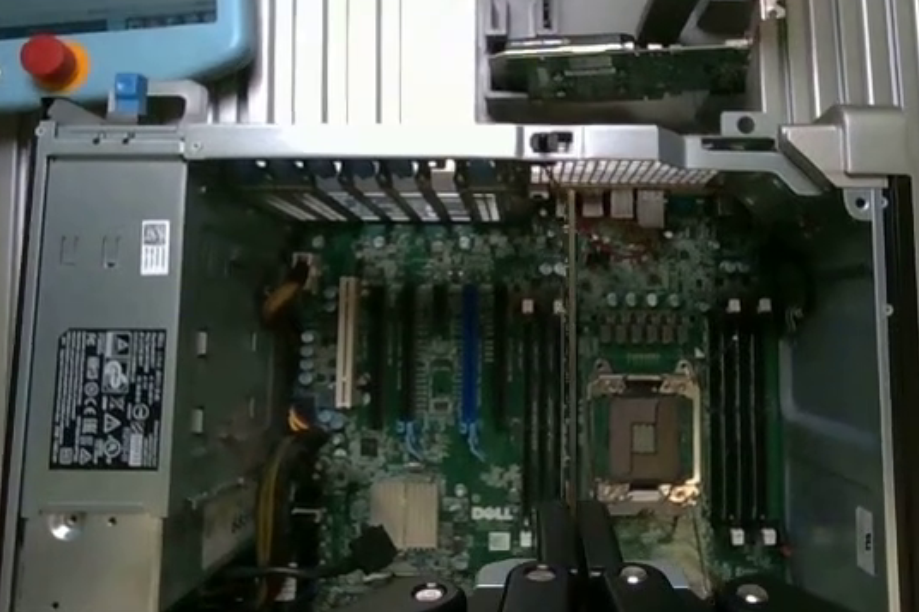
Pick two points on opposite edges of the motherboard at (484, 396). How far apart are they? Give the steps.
Actual span ≈ 32.1 cm
Edge pixels: (291, 404), (775, 385)
Span in the image = √((775 − 291)² + (404 − 385)²) = 484 px
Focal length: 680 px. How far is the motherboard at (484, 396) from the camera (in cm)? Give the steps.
Depth = focal length × actual span ÷ span in the image = 680 × 32.1 ÷ 484 = 45.1 cm
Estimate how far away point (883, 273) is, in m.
0.309
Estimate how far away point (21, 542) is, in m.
0.300
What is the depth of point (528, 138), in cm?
31.5
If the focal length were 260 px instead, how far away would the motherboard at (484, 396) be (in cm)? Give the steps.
Depth = focal length × actual span ÷ span in the image = 260 × 32.1 ÷ 484 = 17.2 cm
